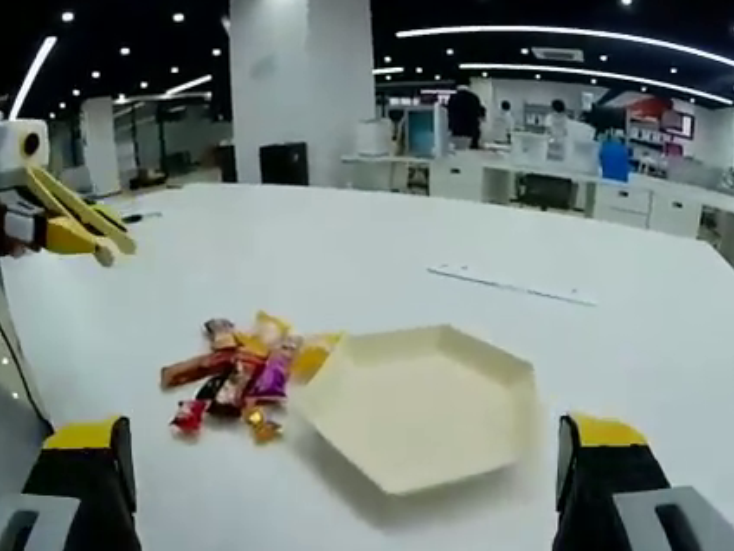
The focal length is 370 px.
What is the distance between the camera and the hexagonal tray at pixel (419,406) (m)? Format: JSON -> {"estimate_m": 0.32}
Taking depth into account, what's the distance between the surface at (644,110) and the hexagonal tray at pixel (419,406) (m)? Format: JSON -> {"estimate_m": 7.25}
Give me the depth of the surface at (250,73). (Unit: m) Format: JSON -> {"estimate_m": 2.89}
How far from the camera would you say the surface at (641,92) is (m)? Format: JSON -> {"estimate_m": 4.93}
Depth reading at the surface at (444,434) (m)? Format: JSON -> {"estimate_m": 0.29}
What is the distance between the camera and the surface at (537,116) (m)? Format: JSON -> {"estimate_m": 5.48}
